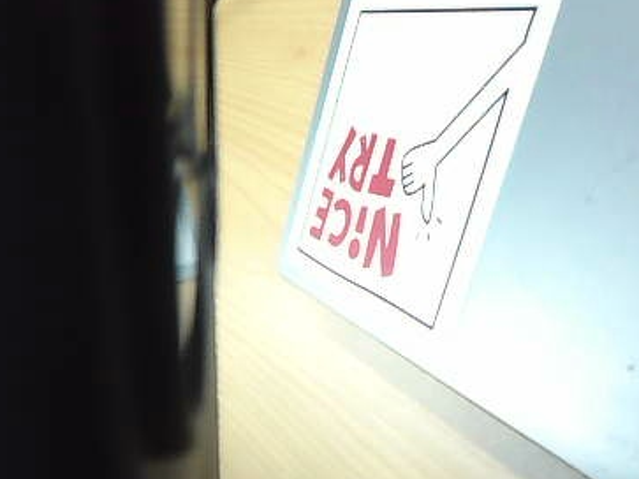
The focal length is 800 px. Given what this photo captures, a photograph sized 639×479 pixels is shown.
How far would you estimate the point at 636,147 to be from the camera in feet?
0.521

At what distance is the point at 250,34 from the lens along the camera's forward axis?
1.235ft

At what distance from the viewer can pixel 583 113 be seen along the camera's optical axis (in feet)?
0.561

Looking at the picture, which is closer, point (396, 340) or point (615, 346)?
point (615, 346)

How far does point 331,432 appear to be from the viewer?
0.267 m

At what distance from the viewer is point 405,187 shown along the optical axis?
0.218 meters

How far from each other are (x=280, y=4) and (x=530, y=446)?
23.0 cm

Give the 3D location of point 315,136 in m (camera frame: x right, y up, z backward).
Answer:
(-0.001, 0.033, -0.264)

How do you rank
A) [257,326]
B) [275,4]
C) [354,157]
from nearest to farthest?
1. [354,157]
2. [257,326]
3. [275,4]

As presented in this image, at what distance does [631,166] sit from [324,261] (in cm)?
10.6

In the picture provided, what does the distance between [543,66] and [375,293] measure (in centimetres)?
7.3

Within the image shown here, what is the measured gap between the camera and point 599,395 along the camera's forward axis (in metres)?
0.156

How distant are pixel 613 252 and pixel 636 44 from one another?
0.040m

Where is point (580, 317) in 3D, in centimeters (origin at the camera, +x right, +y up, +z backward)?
(5.1, -1.6, -16.3)

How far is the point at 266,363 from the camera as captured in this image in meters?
0.314

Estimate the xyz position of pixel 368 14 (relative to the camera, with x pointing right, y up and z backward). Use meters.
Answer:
(0.014, 0.067, -0.248)

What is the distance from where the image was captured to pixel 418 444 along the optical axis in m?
0.228

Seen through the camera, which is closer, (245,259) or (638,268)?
(638,268)

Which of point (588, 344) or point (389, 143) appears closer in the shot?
point (588, 344)

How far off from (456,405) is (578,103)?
8.6cm

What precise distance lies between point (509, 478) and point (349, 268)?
7.3 cm

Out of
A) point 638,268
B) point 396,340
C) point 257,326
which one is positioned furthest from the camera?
point 257,326

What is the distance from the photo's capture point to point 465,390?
18.7cm
